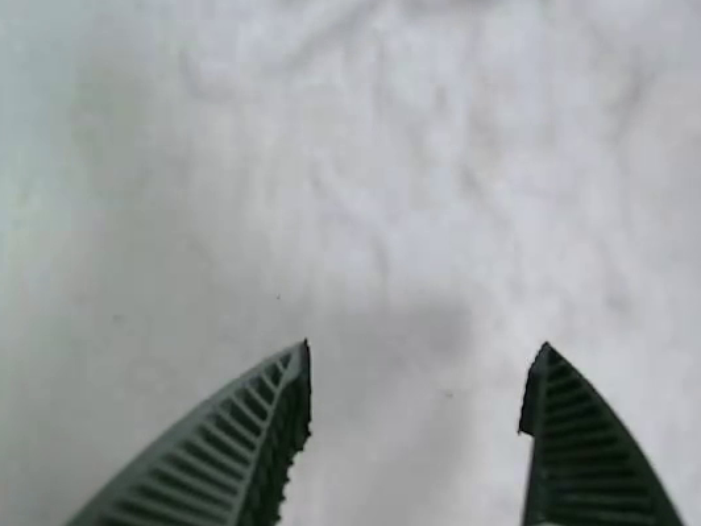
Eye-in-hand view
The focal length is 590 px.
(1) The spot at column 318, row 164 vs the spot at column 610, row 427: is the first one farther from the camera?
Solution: Yes
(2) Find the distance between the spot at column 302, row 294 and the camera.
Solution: 15.3 centimetres
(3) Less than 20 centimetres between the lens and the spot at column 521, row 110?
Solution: Yes
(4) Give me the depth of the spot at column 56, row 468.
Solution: 16.5 centimetres
